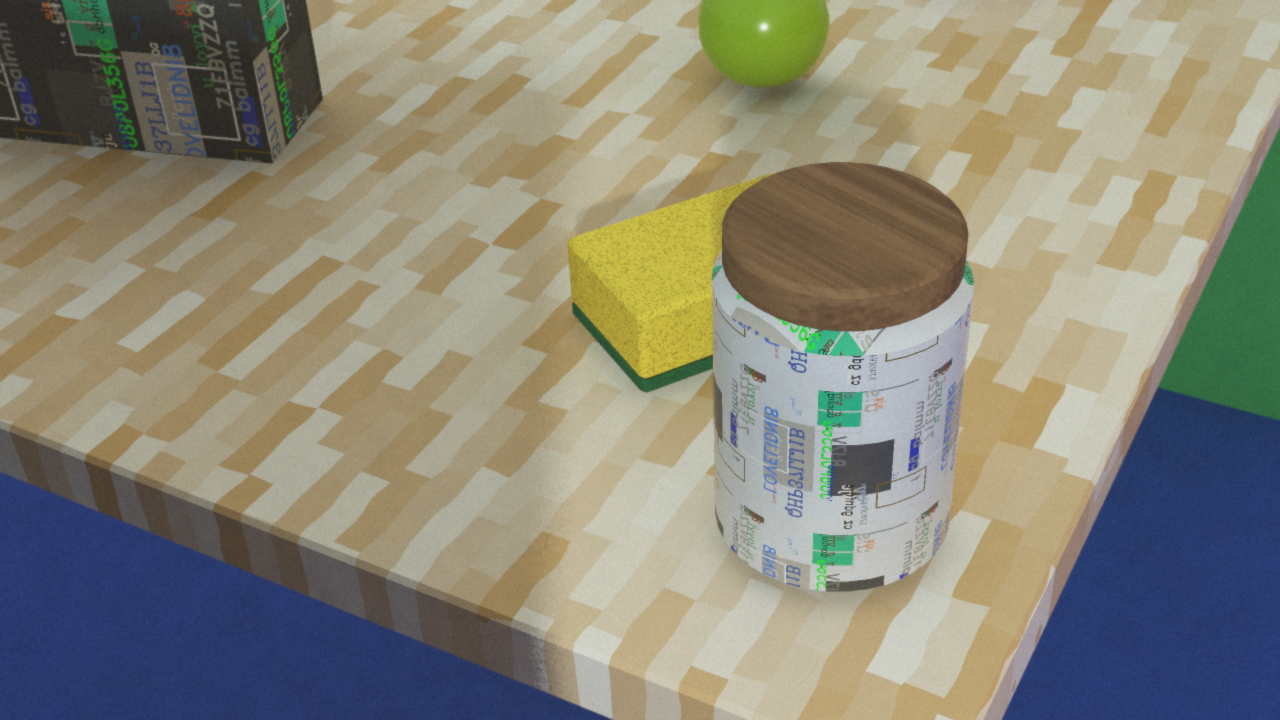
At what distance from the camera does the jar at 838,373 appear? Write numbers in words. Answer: Four hundred eighty-three millimetres.
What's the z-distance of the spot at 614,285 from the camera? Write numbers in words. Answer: Six hundred twenty-six millimetres.
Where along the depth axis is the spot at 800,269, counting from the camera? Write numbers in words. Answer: Four hundred eighty millimetres.
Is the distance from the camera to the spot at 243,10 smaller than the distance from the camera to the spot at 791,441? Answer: No.
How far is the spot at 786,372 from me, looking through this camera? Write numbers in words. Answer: Four hundred eighty-nine millimetres.
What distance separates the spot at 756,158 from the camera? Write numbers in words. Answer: Seven hundred sixty-five millimetres.
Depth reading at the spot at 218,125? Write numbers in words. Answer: Seven hundred seventy-one millimetres.
